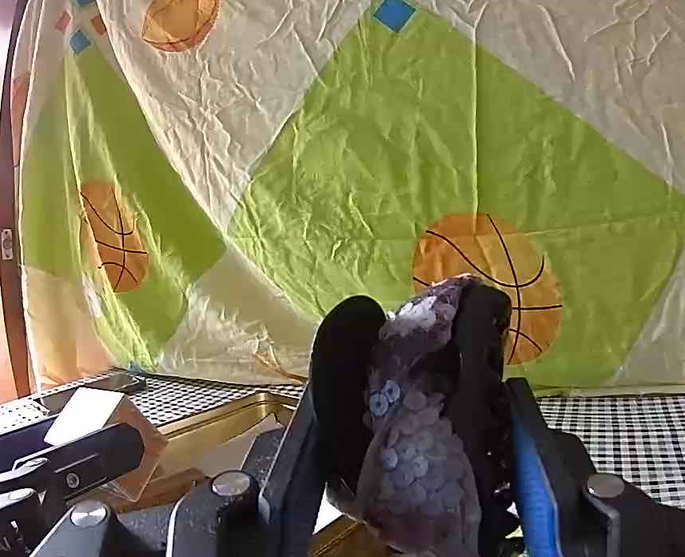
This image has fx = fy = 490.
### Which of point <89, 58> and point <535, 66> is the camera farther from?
Point <89, 58>

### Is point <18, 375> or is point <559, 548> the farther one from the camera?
Point <18, 375>

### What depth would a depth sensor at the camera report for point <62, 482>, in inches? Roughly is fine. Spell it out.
Five inches

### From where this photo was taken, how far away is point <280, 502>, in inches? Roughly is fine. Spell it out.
Three inches

